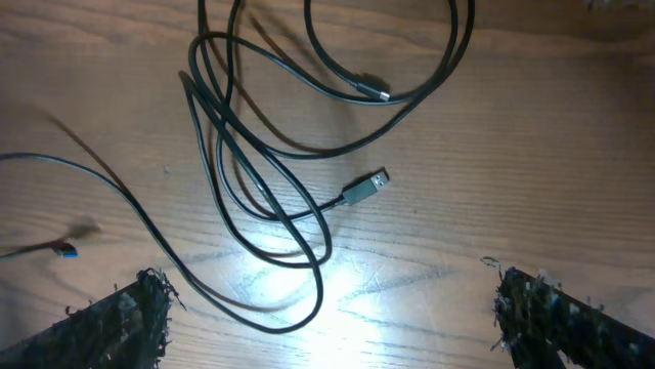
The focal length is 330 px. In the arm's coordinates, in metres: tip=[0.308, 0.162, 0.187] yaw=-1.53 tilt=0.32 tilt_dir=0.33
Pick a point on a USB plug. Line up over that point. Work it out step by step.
USB plug: at (370, 185)
Going straight down, the gripper lands at: (346, 197)
Gap right in the image ≈ 0.021 m
Gap up in the image ≈ 0.012 m
Image right, in the arm's axes = (cos(yaw), sin(yaw)) = (cos(-1.53), sin(-1.53)) = (0.041, -0.999)
Image up, in the arm's axes = (-sin(yaw), cos(yaw)) = (0.999, 0.041)
Move = gap right · image right + gap up · image up = 0.021 · (0.041, -0.999) + 0.012 · (0.999, 0.041) = (0.013, -0.020) m
Target = tip + move = (0.308, 0.162) + (0.013, -0.020) = (0.321, 0.142) m
Length of the move = √(0.013² + (-0.020)²) = 0.024 m
Lined up already (within 0.02 m)? 0.024 ≥ 0.02, so no
